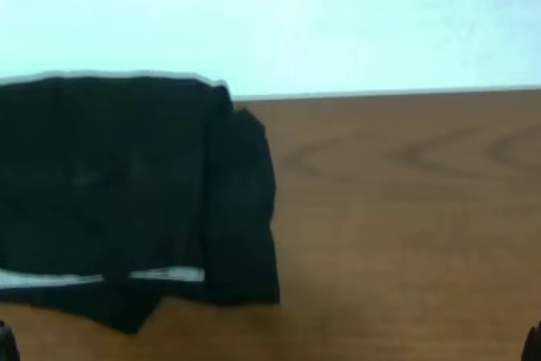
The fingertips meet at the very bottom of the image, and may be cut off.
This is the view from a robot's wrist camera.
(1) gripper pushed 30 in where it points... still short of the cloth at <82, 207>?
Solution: no
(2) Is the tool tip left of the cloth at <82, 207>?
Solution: no
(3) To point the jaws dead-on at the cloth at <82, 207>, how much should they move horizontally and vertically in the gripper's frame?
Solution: 6.1 in left, 6.1 in down
